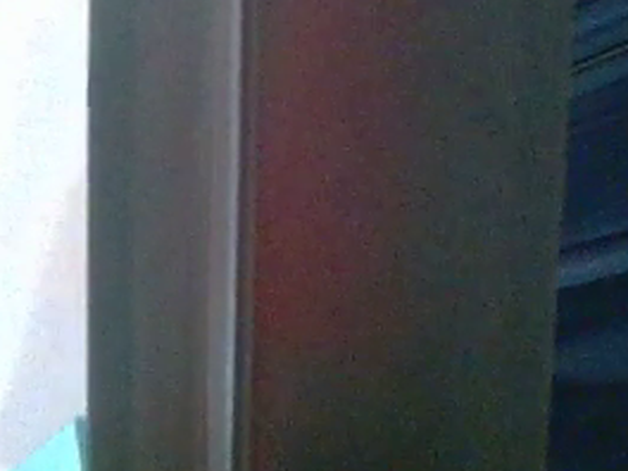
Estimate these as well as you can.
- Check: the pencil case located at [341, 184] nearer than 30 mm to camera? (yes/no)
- No.
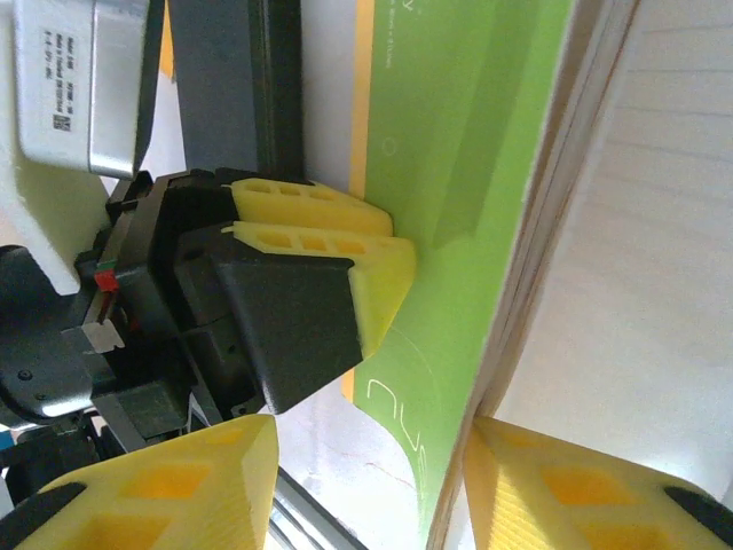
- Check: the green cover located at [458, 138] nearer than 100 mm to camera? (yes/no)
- No.
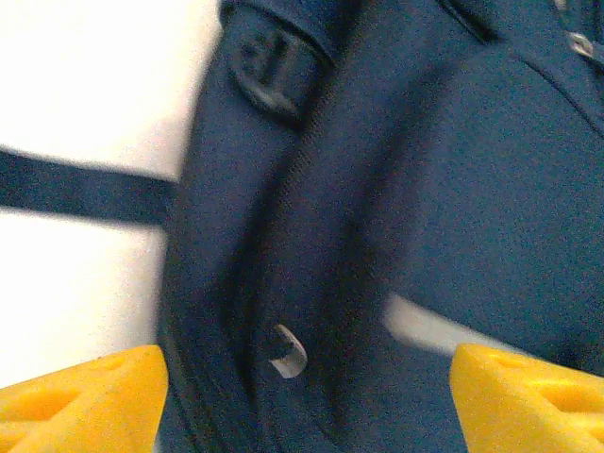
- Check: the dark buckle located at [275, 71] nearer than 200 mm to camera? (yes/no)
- Yes.
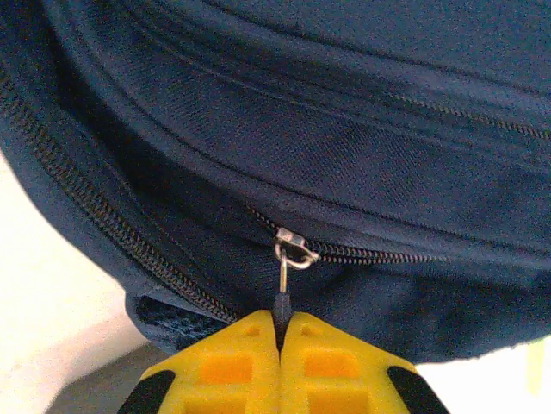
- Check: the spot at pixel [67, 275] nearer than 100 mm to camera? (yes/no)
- No.
